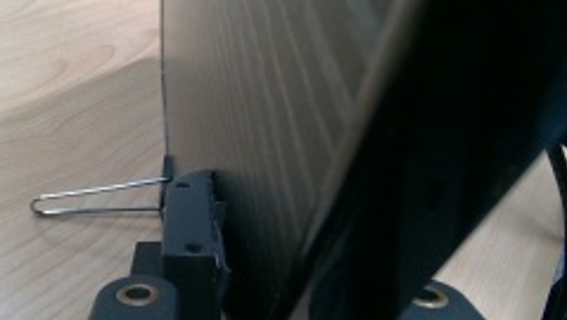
Depth to the point at column 217, row 88, please. Tell me briefly.
5.1 inches or so.

What distance separates the point at column 93, row 29 from the point at column 217, row 88? Tell me briefly.
~10.8 inches

I'm trying to tell which is farther from the camera, the point at column 93, row 29 or the point at column 119, row 138. Tell me briefly.
The more distant is the point at column 93, row 29.

Say how far the point at column 366, row 209 is from the point at column 58, row 226. Tell me briefly.
It's about 9.2 inches.

